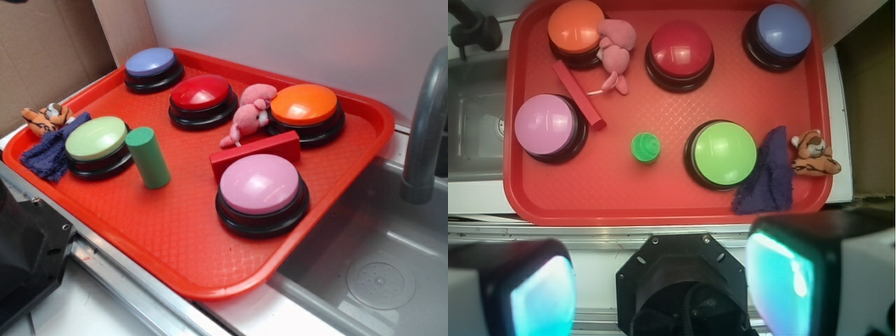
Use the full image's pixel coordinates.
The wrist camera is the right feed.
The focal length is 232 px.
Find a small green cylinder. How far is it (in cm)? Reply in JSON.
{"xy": [645, 148], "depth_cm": 23.7}
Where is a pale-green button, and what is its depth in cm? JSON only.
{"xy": [724, 154], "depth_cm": 25.6}
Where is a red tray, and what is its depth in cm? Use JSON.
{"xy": [658, 199], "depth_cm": 29.1}
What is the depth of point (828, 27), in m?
0.264
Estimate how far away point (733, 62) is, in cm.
29.7
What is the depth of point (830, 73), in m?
0.300
